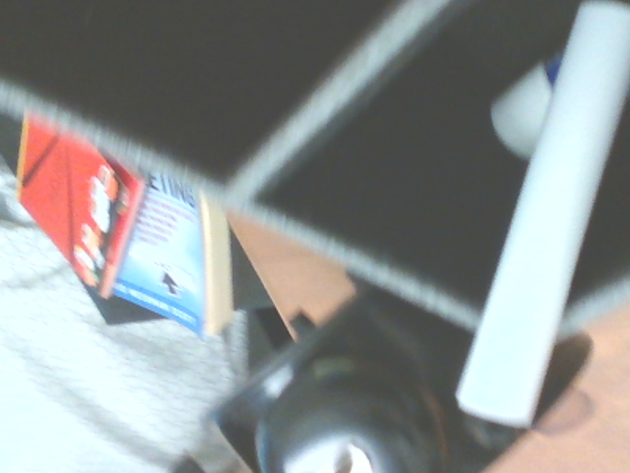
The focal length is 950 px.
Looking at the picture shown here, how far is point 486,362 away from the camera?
174 millimetres

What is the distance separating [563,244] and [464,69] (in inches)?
3.30

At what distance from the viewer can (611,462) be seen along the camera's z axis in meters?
0.301

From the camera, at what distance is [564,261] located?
6.83 inches

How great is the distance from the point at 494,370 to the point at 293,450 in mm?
57

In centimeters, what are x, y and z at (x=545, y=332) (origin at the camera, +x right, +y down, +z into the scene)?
(4.3, 1.8, 17.4)

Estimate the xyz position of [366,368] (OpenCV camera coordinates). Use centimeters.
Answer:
(1.2, 3.0, 21.4)

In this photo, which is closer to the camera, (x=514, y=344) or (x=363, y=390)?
(x=514, y=344)

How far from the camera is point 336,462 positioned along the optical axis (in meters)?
0.206

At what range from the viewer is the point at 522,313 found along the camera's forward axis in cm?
17.3

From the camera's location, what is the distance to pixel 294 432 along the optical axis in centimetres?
21.1

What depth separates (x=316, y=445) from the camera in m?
0.207

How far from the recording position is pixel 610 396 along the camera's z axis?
0.939 feet

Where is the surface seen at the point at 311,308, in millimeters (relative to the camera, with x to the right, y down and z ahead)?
(-1, 25, 327)

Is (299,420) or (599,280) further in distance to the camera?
(299,420)

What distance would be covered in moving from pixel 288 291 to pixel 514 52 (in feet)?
0.415

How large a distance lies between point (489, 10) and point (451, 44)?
1.4 cm

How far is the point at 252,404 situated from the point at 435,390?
47 millimetres

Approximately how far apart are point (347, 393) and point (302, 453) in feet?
0.052

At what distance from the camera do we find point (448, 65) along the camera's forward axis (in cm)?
24.2
